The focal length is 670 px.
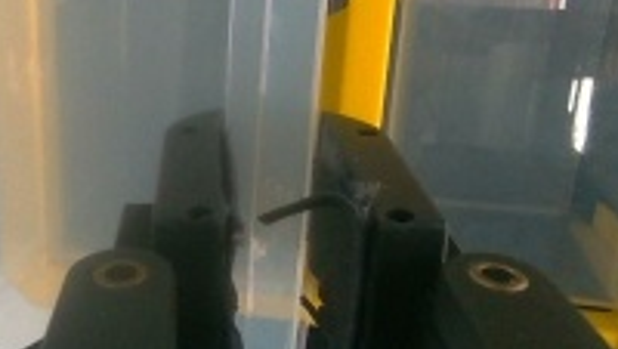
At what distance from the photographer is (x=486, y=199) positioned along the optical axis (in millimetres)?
206

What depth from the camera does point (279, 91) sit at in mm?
94

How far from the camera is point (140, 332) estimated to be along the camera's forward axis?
0.062m

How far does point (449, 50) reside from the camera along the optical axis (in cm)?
18.9

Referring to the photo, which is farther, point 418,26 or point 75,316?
point 418,26

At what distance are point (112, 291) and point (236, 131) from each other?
1.39 inches

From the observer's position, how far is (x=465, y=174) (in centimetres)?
20.3

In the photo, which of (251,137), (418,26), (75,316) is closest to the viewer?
(75,316)

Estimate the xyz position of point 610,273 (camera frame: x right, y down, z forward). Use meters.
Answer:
(0.085, 0.028, 0.210)

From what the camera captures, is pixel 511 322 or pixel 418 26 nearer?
pixel 511 322

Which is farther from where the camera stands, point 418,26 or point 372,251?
point 418,26

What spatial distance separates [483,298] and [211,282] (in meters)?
0.030

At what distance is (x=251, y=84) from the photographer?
94 mm

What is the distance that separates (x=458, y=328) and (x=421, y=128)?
0.131 metres

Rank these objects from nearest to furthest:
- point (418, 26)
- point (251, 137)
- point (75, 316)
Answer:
point (75, 316), point (251, 137), point (418, 26)

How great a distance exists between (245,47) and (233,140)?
1.4 centimetres

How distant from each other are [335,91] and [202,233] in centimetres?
11.0

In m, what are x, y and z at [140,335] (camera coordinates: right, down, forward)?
(-0.016, 0.015, 0.062)

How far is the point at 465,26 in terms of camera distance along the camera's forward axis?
18.6 centimetres

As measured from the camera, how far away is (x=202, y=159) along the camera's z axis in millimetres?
92

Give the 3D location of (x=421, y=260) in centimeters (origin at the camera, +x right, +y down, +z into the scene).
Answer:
(1.2, 1.0, 8.0)

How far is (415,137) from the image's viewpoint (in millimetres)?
198
